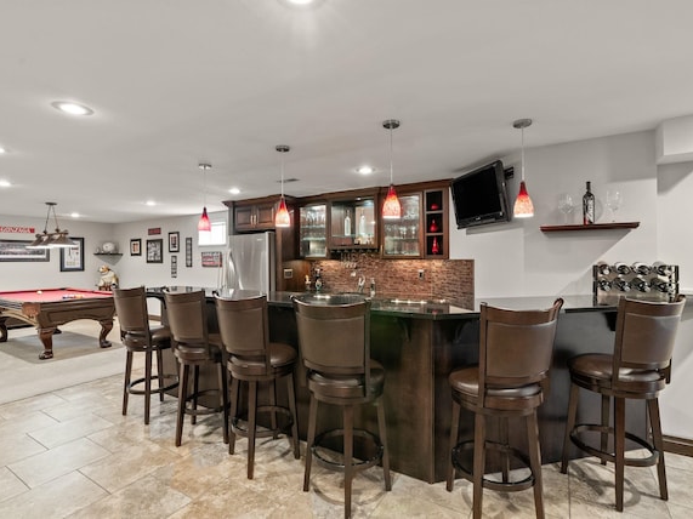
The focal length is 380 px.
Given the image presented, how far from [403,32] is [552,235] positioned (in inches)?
91.8

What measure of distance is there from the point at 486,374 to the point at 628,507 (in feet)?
4.00

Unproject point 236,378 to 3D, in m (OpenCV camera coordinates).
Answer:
(-0.73, 0.79, 2.50)

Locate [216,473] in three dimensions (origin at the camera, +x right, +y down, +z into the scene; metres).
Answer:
(-0.82, 1.35, 2.39)

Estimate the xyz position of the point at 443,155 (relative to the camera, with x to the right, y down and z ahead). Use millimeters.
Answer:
(933, -998, 3665)

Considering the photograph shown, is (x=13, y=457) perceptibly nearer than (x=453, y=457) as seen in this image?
No

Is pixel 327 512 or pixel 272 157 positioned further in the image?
pixel 272 157

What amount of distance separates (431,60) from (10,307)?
21.8 feet

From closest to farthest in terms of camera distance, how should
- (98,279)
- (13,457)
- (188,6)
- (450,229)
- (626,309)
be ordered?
(188,6), (626,309), (13,457), (450,229), (98,279)

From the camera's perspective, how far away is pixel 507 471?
2257 mm

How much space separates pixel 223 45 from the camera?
1.75 metres

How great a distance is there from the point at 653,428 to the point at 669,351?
46 cm

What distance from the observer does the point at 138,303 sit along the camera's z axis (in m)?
3.08

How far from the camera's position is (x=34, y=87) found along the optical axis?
2.15 metres

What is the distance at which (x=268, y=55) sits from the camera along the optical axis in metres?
1.84

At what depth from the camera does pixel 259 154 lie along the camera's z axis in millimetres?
3594

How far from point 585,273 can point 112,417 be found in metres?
4.14

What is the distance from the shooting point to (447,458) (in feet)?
7.54

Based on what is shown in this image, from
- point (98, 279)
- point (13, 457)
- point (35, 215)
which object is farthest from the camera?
point (98, 279)

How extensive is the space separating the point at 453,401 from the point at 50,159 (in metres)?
4.14

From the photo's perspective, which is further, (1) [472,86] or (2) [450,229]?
(2) [450,229]

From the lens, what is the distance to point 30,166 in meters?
3.90

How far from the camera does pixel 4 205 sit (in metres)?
6.42
